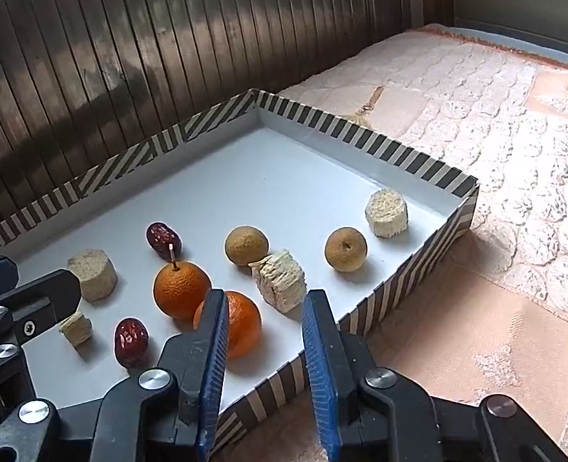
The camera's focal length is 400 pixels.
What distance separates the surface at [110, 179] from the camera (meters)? About 0.294 meters.
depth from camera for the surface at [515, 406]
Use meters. About 0.068 meters.
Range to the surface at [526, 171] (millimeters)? About 273 millimeters.
